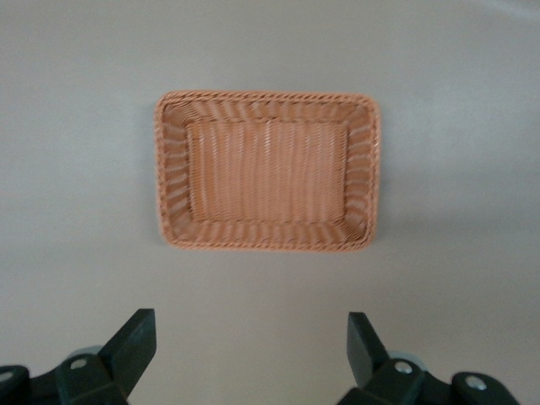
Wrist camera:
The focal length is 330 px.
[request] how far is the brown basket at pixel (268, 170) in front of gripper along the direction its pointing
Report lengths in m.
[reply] 0.411 meters
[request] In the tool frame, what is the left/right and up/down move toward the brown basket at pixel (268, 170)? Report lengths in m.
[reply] right by 0.003 meters, up by 0.087 meters
